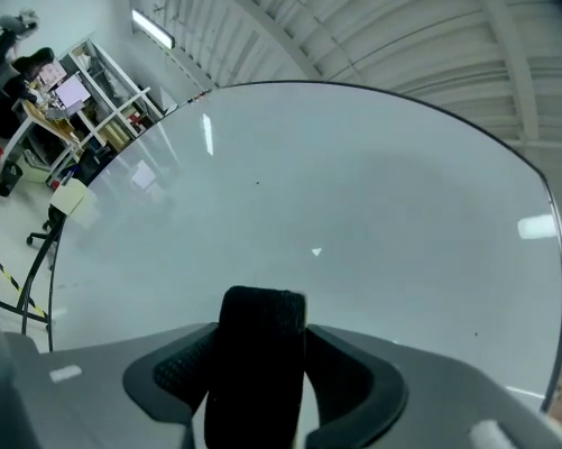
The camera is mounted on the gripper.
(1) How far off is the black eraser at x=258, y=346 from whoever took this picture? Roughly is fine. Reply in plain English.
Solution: Around 85 millimetres.
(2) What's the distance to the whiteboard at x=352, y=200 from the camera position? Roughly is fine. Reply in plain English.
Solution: Its depth is about 172 millimetres.
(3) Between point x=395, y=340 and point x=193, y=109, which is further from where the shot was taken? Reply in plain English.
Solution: Point x=193, y=109 lies farther out.
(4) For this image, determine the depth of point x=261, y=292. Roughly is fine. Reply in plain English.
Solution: Point x=261, y=292 sits about 99 millimetres away.
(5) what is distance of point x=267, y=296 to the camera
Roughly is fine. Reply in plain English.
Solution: Approximately 97 millimetres.
